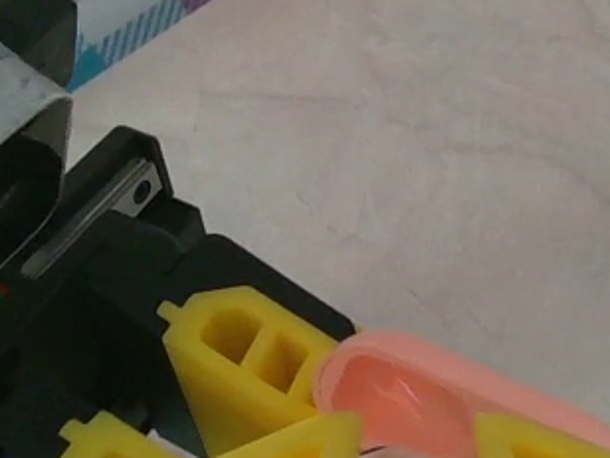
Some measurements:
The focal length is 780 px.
### How far is point 438,238 from me, looking through this camera?
46.8 cm

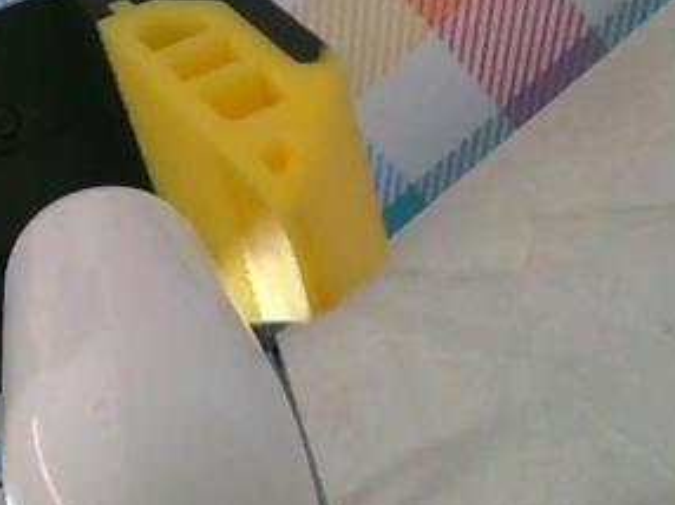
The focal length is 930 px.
### How far is point 588,496 from me, looking through this camera?
45.7 cm

